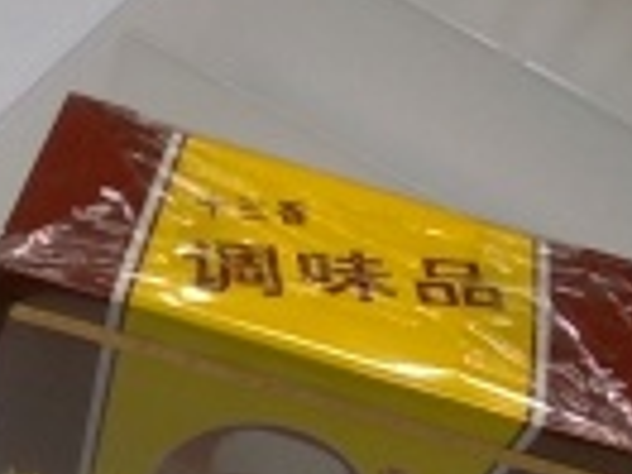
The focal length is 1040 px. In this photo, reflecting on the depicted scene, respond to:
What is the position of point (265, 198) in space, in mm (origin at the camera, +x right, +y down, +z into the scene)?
(-5, -3, 97)

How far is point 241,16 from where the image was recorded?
24.7 cm

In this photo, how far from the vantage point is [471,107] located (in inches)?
9.25

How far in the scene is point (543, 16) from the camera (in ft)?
0.84

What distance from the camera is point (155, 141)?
98 mm

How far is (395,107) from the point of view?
24.6 cm

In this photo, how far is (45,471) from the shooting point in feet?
0.35

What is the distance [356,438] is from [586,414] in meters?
0.02

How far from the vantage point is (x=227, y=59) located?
0.26 m

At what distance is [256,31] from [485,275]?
0.16 m

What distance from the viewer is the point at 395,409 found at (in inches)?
3.57

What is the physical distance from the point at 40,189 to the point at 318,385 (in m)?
0.03

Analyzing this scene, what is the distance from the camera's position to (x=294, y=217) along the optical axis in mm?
96

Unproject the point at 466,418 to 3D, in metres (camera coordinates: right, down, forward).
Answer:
(0.013, 0.016, 0.090)

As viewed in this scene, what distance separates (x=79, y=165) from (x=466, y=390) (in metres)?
0.04

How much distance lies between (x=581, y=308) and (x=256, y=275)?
0.03 meters

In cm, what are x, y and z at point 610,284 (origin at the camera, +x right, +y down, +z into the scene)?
(2.7, 0.5, 10.1)
